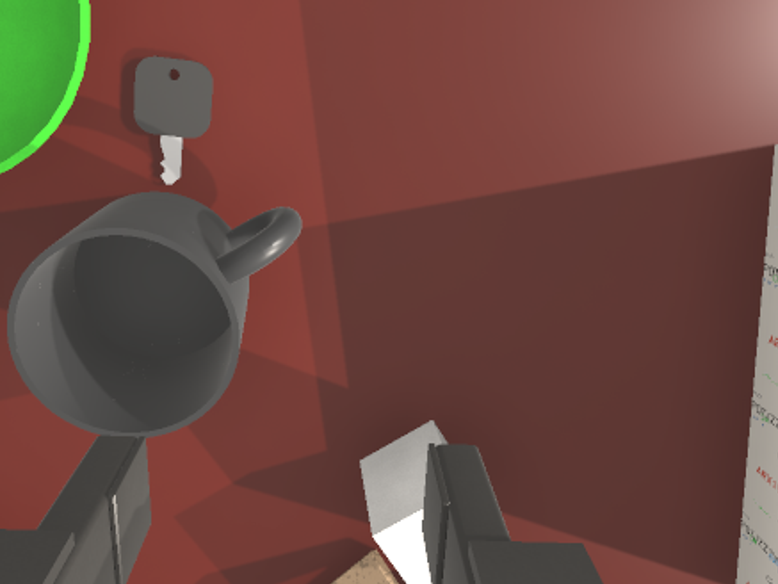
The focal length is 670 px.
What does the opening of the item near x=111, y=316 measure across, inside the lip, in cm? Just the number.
6.7

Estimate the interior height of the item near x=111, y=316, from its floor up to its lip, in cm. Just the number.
5.8

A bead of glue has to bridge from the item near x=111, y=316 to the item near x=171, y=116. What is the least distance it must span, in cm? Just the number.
0.3

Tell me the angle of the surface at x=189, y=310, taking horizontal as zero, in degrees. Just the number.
0

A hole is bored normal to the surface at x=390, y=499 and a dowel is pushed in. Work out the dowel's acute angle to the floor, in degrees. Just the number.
0

